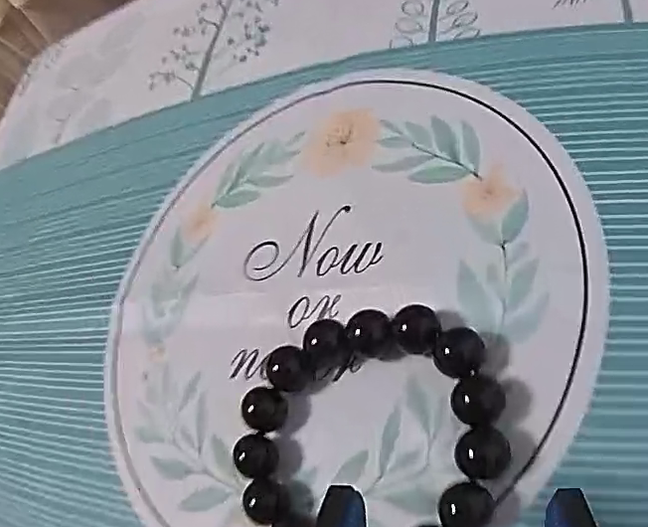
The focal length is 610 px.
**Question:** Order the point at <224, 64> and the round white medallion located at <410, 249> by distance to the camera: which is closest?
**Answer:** round white medallion located at <410, 249>

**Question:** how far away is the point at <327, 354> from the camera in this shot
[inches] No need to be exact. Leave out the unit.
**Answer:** 8

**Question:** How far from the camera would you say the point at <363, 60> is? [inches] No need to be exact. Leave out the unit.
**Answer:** 10

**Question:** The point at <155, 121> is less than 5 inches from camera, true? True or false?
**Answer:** False

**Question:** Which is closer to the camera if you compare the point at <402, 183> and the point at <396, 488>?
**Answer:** point at <396, 488>

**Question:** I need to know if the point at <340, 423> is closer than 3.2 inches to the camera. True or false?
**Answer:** False

